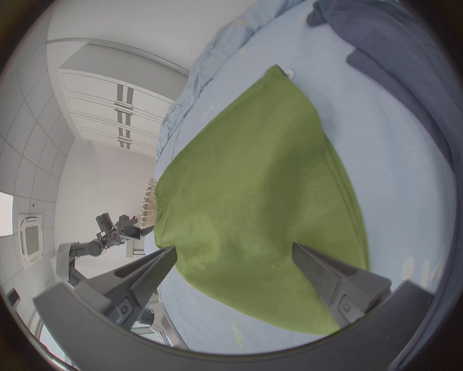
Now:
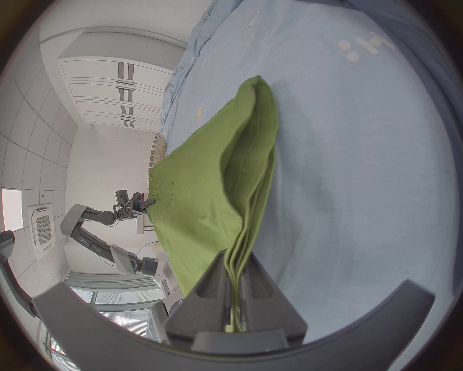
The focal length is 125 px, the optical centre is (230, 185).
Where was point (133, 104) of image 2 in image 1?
[131, 128]
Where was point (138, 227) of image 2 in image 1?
[127, 251]
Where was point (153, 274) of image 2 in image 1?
[150, 324]
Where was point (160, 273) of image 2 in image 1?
[158, 324]
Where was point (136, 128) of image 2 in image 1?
[132, 150]
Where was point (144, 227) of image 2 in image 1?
[133, 251]
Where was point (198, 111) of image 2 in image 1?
hidden
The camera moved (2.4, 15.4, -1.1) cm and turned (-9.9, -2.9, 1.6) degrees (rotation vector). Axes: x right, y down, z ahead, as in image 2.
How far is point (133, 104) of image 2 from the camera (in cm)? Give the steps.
Same point in image 1: (131, 128)
Lens distortion: too large to triangulate
Estimated depth ≈ 130.6 cm
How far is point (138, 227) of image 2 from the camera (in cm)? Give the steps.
Same point in image 1: (127, 251)
Lens distortion: too large to triangulate
Estimated depth ≈ 273.2 cm
